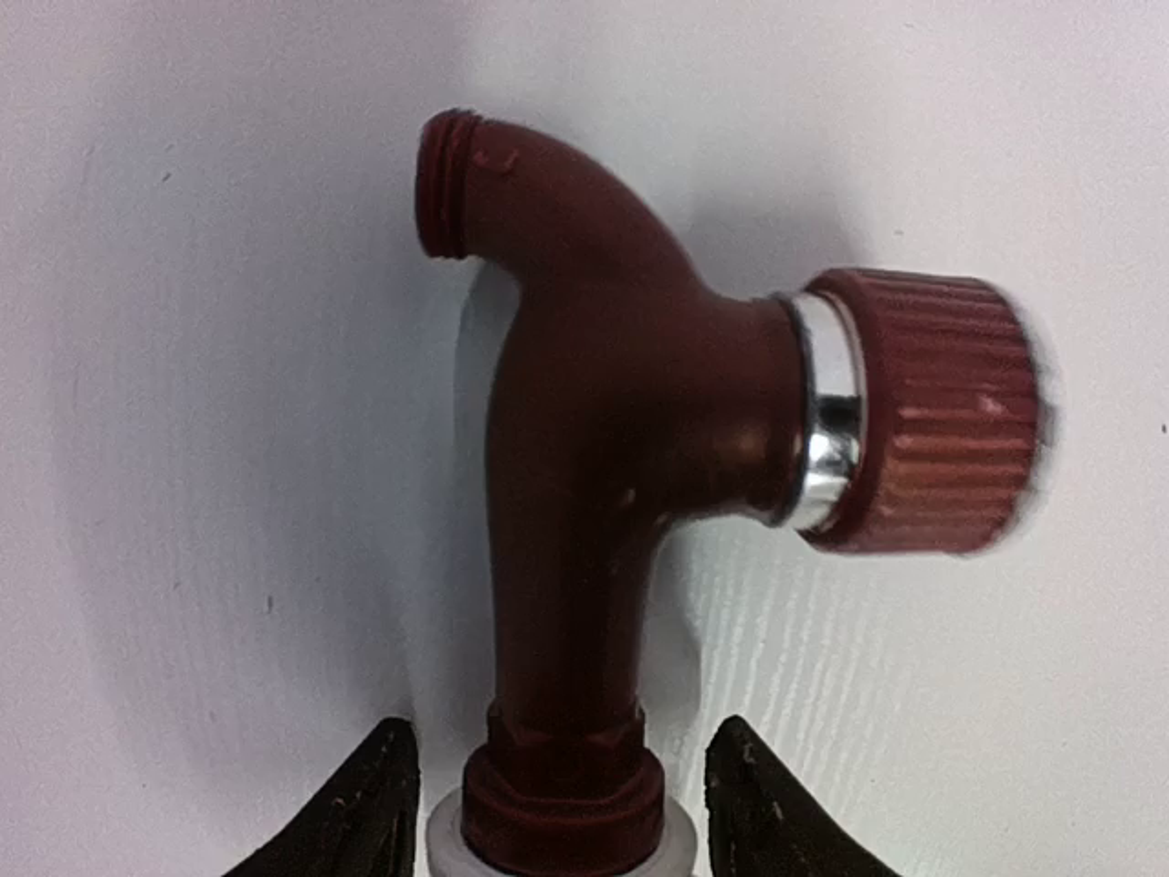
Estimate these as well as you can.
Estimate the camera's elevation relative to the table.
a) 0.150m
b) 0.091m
b)
